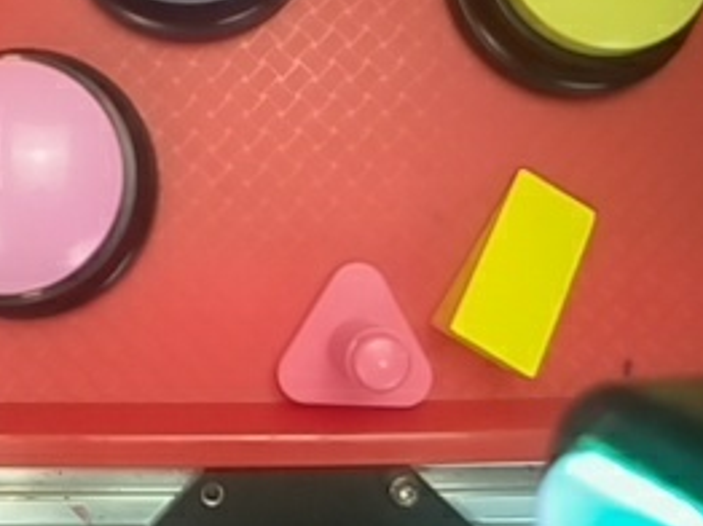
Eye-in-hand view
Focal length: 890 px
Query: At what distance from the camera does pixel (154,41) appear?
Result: The camera is separated from pixel (154,41) by 0.287 meters.
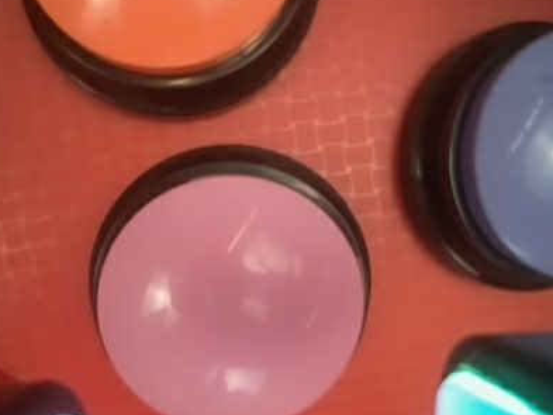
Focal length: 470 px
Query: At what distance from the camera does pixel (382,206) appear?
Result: The camera is separated from pixel (382,206) by 0.155 meters.
